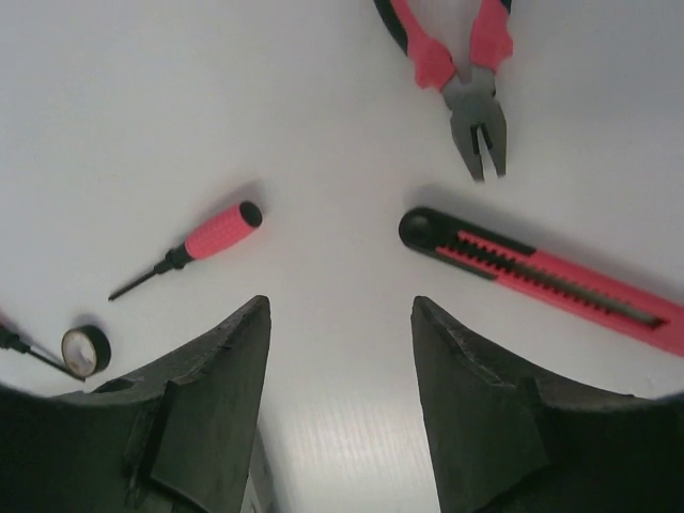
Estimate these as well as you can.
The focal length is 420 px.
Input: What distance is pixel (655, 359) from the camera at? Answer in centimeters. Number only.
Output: 20.8
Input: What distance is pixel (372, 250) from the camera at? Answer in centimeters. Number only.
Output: 25.1
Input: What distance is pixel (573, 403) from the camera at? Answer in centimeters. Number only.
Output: 6.0
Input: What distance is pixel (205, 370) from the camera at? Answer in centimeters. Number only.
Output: 8.3
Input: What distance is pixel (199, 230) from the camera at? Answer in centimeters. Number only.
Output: 27.3
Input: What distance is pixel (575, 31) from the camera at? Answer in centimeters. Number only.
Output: 19.9
